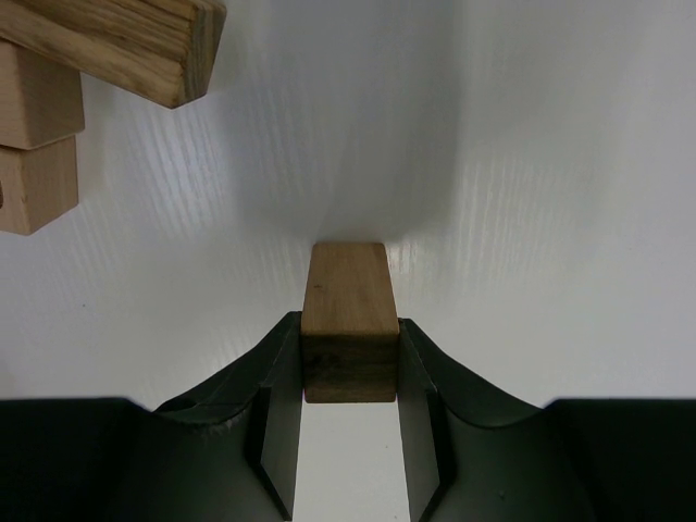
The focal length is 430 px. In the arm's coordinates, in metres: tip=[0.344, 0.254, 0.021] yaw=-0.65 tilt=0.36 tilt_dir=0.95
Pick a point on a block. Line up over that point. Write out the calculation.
Block: pixel (348, 309)
Where the gripper would land: (347, 328)
Gap right in the image ≈ 0.000 m
Gap up in the image ≈ 0.013 m
Image right, in the arm's axes = (cos(yaw), sin(yaw)) = (cos(-0.65), sin(-0.65)) = (0.796, -0.605)
Image up, in the arm's axes = (-sin(yaw), cos(yaw)) = (0.605, 0.796)
Move = gap right × image right + gap up × image up = 0.000 × (0.796, -0.605) + 0.013 × (0.605, 0.796) = (0.008, 0.010) m
Target = tip + move = (0.344, 0.254) + (0.008, 0.010) = (0.352, 0.264) m
Distance to move = √(0.008² + 0.010²) = 0.013 m
Lined up before the move (within 0.02 m)? 0.013 < 0.02, so yes
